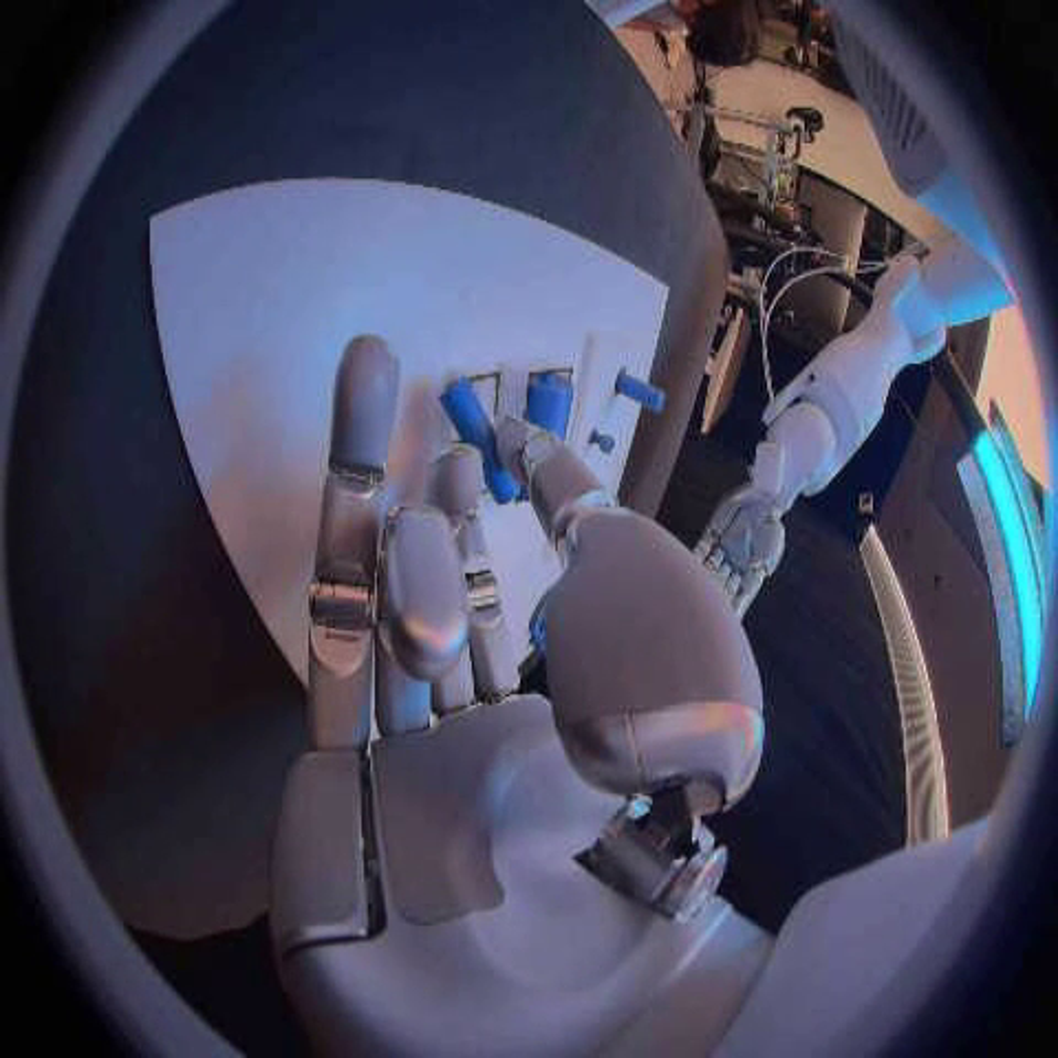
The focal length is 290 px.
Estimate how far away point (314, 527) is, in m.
0.111
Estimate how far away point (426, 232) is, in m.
0.093
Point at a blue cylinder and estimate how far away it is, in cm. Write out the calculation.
Pixel: (549, 397)
Edges: (527, 401), (569, 408)
Size in pixels = sqrt((569 - 527)^2 + (408 - 401)^2) = 43 px
Real size: about 2.3 cm
Depth = focal length * real size / size in pixels = 290 * 2.3 / 43 = 15.5 cm
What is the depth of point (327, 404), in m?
0.097
